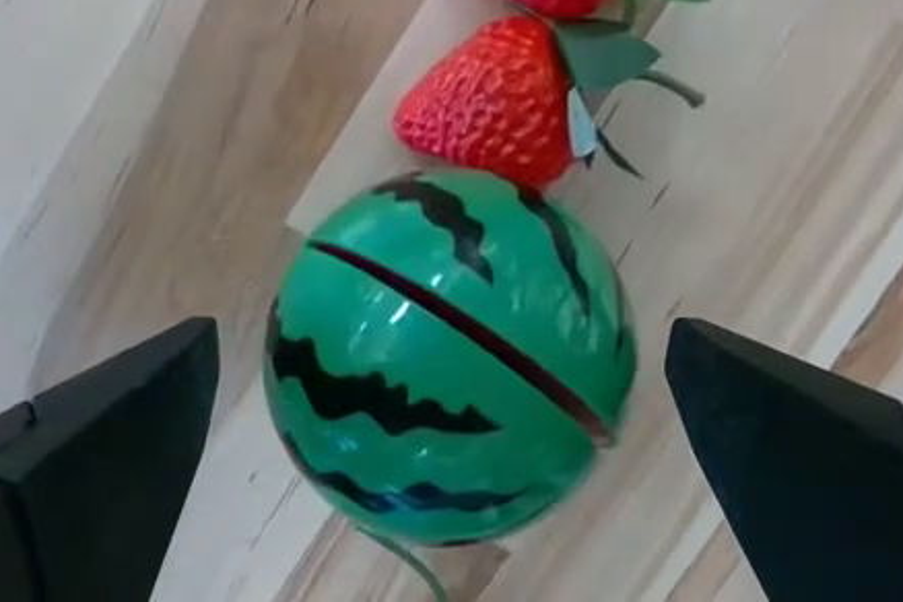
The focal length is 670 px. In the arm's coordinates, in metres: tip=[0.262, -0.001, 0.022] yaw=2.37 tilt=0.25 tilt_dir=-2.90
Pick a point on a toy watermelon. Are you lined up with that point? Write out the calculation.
Toy watermelon: pixel (444, 365)
Where the gripper would land: (460, 354)
Offset right in the picture: about -0.006 m
Offset up in the picture: about 0.005 m
Picture right, in the arm's axes = (cos(yaw), sin(yaw)) = (cos(2.37), sin(2.37)) = (-0.717, 0.697)
Picture up, in the arm's axes = (-sin(yaw), cos(yaw)) = (-0.697, -0.717)
Move = offset right * picture right + offset up * picture up = -0.006 * (-0.717, 0.697) + 0.005 * (-0.697, -0.717) = (0.001, -0.008) m
Goal = tip + move = (0.262, -0.001) + (0.001, -0.008) = (0.263, -0.009) m
Distance to move = sqrt(0.001^2 + (-0.008)^2) = 0.008 m
Lined up (within 0.02 m)? 0.008 < 0.02, so yes
